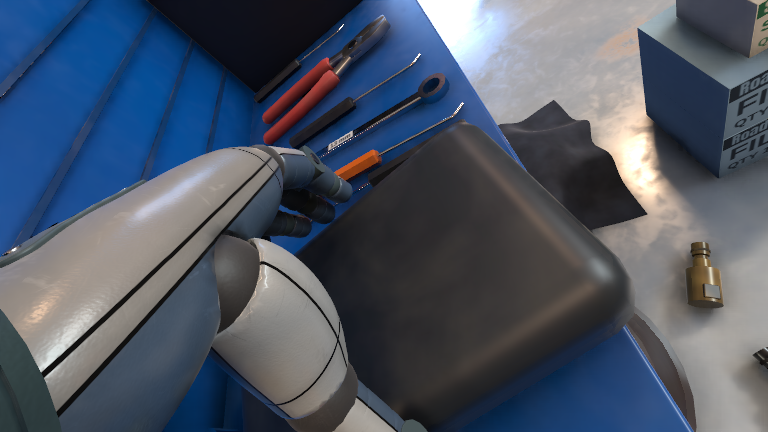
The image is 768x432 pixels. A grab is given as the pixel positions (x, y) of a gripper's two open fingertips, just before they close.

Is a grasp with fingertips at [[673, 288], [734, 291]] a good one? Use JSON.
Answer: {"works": true}

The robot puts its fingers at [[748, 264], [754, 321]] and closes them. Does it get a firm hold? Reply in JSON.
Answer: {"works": false, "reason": "misses"}

